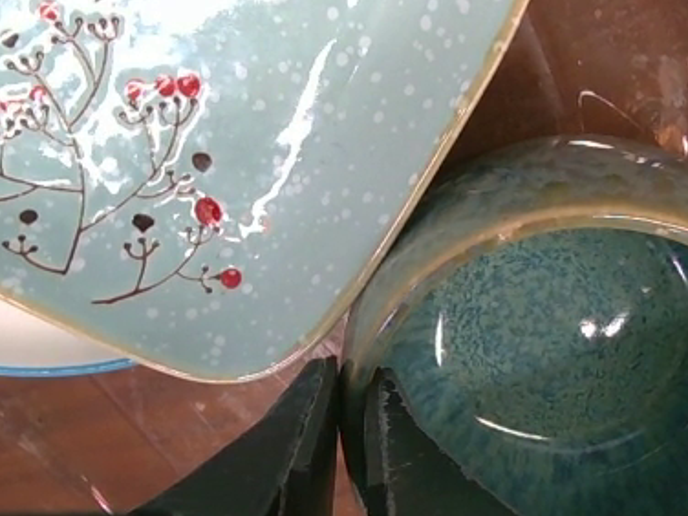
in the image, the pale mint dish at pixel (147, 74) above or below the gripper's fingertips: Above.
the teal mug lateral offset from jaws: 5.8cm right.
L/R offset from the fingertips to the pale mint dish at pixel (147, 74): 4.4cm left.
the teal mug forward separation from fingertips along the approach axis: 2.7cm.
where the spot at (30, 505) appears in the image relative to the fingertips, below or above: Below.
